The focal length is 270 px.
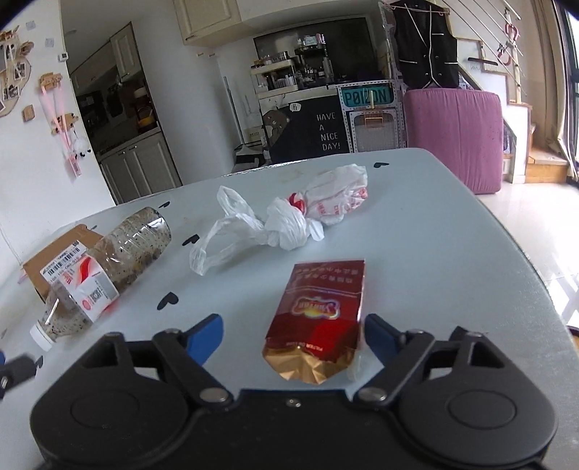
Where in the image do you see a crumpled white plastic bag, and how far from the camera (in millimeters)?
(286, 221), 251 millimeters

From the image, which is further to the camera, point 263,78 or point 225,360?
point 263,78

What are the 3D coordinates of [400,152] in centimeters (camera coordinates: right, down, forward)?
(19.4, -18.3, 45.2)

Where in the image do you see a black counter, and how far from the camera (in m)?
(311, 127), 1.883 m

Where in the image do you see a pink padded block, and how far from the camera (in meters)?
(452, 137), 1.462 meters

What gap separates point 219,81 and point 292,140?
919 mm

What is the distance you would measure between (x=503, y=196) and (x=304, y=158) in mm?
1620

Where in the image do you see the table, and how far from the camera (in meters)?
[452,253], 0.209 meters

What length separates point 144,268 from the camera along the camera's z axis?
0.990ft

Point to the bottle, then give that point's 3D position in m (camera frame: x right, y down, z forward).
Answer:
[109, 268], at (-0.210, 0.020, 0.251)

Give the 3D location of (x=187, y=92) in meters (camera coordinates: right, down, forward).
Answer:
(-0.844, -1.238, 1.732)

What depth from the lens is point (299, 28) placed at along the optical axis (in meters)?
1.673

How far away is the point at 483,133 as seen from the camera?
1392 mm

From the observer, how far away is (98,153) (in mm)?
2263

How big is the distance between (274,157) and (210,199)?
5.785ft

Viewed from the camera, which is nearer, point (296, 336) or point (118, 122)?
point (296, 336)

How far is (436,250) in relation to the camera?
219mm

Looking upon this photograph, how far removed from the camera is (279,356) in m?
0.126

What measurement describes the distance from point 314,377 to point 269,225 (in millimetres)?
160

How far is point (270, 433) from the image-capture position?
4.6cm

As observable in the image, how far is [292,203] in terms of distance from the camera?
10.55 inches

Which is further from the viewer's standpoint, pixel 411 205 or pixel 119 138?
pixel 119 138
